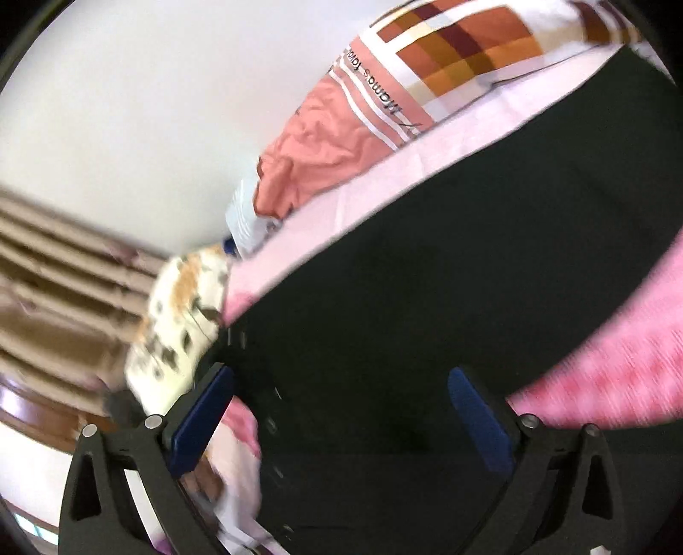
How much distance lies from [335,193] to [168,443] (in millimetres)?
432

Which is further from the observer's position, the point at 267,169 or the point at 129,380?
the point at 129,380

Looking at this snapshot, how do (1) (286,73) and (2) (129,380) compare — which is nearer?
(1) (286,73)

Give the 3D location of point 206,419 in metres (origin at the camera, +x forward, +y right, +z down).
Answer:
(0.082, -0.051, 0.049)

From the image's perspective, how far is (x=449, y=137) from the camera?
0.894 ft

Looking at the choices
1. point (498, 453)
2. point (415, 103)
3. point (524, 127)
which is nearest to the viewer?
point (498, 453)

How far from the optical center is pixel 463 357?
6.74 inches

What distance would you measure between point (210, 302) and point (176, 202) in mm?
346

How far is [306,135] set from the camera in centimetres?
37.4

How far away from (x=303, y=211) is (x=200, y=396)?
1.489 ft

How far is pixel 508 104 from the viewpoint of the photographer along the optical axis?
0.689 ft

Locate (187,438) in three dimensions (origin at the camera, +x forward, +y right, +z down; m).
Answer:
(0.065, -0.050, 0.048)

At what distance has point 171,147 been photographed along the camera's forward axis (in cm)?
49.0

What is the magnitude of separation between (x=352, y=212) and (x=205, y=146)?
1.430ft

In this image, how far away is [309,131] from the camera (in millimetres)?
365

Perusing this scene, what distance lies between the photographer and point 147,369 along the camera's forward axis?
1.940 ft

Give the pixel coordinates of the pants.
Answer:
(426, 277)

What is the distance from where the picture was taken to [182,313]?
23.29 inches
